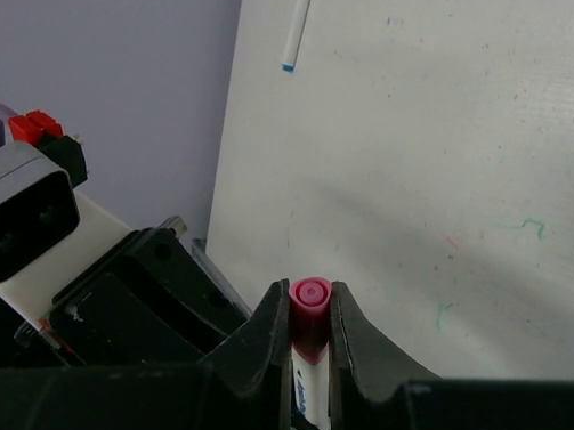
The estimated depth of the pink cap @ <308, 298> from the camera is 126 mm.
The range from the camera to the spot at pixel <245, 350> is 89 mm.
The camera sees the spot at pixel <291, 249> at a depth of 501 mm.
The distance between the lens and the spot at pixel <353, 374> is 75 mm.
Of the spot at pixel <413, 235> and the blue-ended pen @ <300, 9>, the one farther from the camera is the blue-ended pen @ <300, 9>.
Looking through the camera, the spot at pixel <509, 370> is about 259 mm away.
